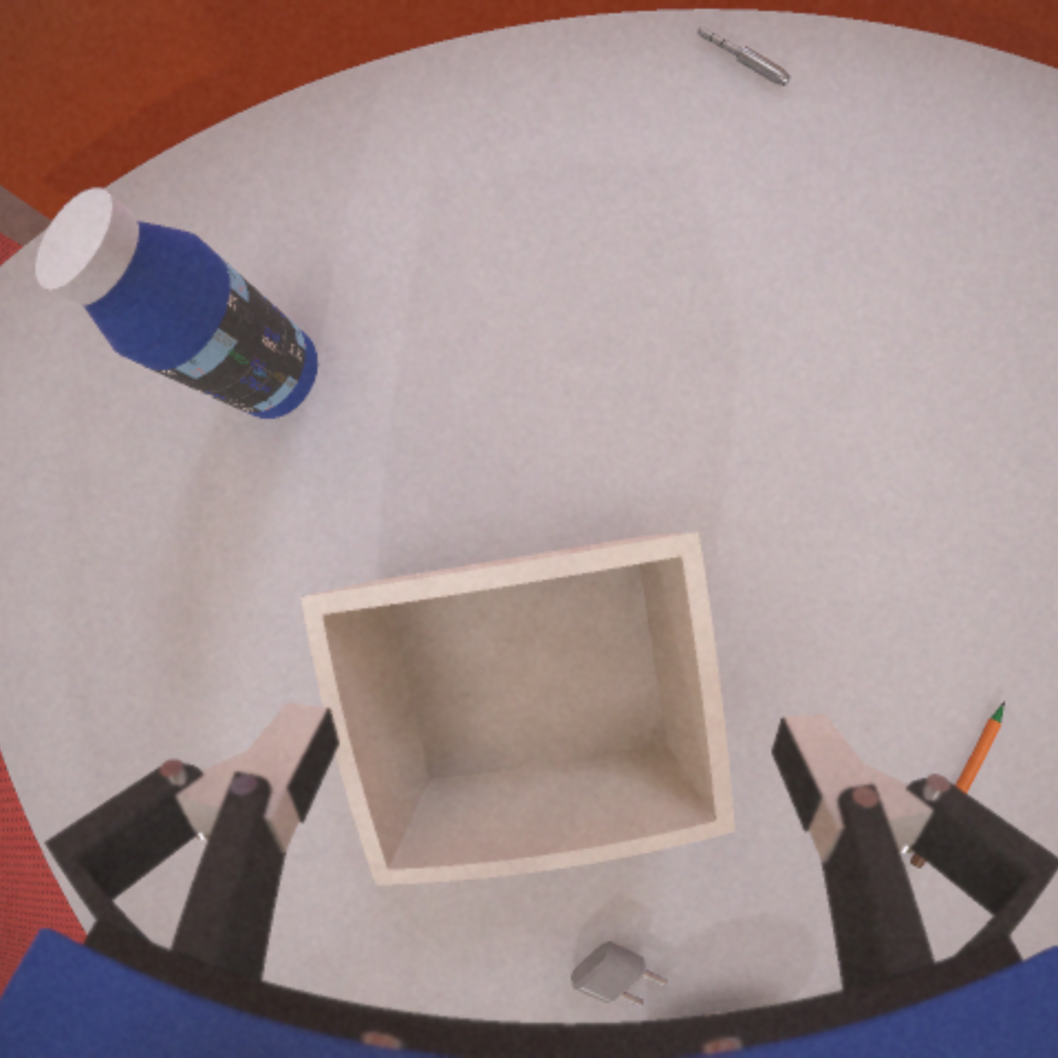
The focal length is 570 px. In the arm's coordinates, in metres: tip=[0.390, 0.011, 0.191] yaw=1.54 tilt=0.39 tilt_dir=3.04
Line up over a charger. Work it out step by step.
Charger: pixel (611, 973)
Spot straight below the gripper: (548, 631)
Offset right in the image ~ 0.031 m
Offset up in the image ~ -0.170 m
Image right, in the arm's axes = (cos(yaw), sin(yaw)) = (cos(1.54), sin(1.54)) = (0.031, 1.000)
Image up, in the arm's axes = (-sin(yaw), cos(yaw)) = (-1.000, 0.031)
Move = offset right * image right + offset up * image up = 0.031 * (0.031, 1.000) + (-0.170) * (-1.000, 0.031) = (0.171, 0.026) m
Target = tip + move = (0.390, 0.011) + (0.171, 0.026) = (0.561, 0.037) m
Distance to move = sqrt(0.171**2 + 0.026**2) = 0.173 m
Lined up already (within 0.02 m)? 0.173 >= 0.02, so no
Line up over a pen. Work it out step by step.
Pen: pixel (973, 761)
Spot straight below the gripper: (548, 631)
Offset right in the image ~ 0.231 m
Offset up in the image ~ -0.079 m
Image right, in the arm's axes = (cos(yaw), sin(yaw)) = (cos(1.54), sin(1.54)) = (0.031, 1.000)
Image up, in the arm's axes = (-sin(yaw), cos(yaw)) = (-1.000, 0.031)
Move = offset right * image right + offset up * image up = 0.231 * (0.031, 1.000) + (-0.079) * (-1.000, 0.031) = (0.086, 0.229) m
Target = tip + move = (0.390, 0.011) + (0.086, 0.229) = (0.476, 0.240) m
Distance to move = sqrt(0.086**2 + 0.229**2) = 0.245 m
Lined up already (within 0.02 m)? 0.245 >= 0.02, so no
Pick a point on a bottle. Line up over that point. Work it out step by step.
Bottle: pixel (175, 307)
Spot straight below the gripper: (548, 631)
Offset right in the image ~ -0.113 m
Offset up in the image ~ 0.102 m
Image right, in the arm's axes = (cos(yaw), sin(yaw)) = (cos(1.54), sin(1.54)) = (0.031, 1.000)
Image up, in the arm's axes = (-sin(yaw), cos(yaw)) = (-1.000, 0.031)
Move = offset right * image right + offset up * image up = -0.113 * (0.031, 1.000) + 0.102 * (-1.000, 0.031) = (-0.106, -0.110) m
Target = tip + move = (0.390, 0.011) + (-0.106, -0.110) = (0.284, -0.099) m
Distance to move = sqrt((-0.106)**2 + (-0.110)**2) = 0.153 m
Lined up already (within 0.02 m)? 0.153 >= 0.02, so no
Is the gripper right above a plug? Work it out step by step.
Plug: pixel (750, 58)
Spot straight below the gripper: (548, 631)
Offset right in the image ~ 0.105 m
Offset up in the image ~ 0.318 m
Image right, in the arm's axes = (cos(yaw), sin(yaw)) = (cos(1.54), sin(1.54)) = (0.031, 1.000)
Image up, in the arm's axes = (-sin(yaw), cos(yaw)) = (-1.000, 0.031)
Move = offset right * image right + offset up * image up = 0.105 * (0.031, 1.000) + 0.318 * (-1.000, 0.031) = (-0.315, 0.115) m
Target = tip + move = (0.390, 0.011) + (-0.315, 0.115) = (0.075, 0.126) m
Distance to move = sqrt((-0.315)**2 + 0.115**2) = 0.335 m
Lined up (within 0.02 m)? 0.335 >= 0.02, so no
